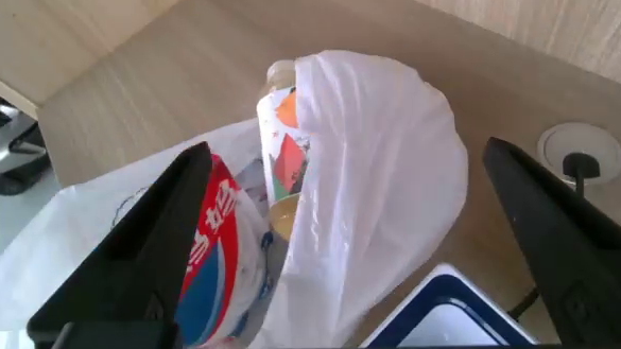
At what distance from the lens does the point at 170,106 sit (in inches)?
17.66

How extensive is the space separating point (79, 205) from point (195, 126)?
172mm

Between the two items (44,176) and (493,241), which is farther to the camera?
(44,176)

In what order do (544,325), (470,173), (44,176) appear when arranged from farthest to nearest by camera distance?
(44,176)
(470,173)
(544,325)

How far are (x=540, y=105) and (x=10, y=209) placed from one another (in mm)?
1956

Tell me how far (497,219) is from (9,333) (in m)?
0.34

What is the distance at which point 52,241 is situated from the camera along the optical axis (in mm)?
260

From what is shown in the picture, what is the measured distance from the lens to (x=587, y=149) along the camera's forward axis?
10.63 inches

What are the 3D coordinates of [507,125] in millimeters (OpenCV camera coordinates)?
(174, -43, 301)

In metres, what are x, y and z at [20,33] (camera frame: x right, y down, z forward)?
(-0.392, -0.192, 0.474)

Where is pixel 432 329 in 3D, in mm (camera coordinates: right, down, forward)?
(66, 83, 186)

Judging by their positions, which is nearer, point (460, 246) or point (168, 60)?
point (460, 246)

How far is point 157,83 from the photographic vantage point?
48.4cm

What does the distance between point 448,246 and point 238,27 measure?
16.53 inches

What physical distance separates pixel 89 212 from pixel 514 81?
1.263 ft

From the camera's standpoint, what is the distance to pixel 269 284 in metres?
0.28

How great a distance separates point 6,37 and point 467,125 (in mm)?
588

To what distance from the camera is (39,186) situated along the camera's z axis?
1.56m

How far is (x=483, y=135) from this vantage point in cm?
30.3

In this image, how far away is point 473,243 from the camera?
256 millimetres

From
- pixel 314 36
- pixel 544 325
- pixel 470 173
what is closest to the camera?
pixel 544 325

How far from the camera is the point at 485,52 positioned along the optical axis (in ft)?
1.14

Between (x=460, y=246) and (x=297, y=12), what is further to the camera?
(x=297, y=12)
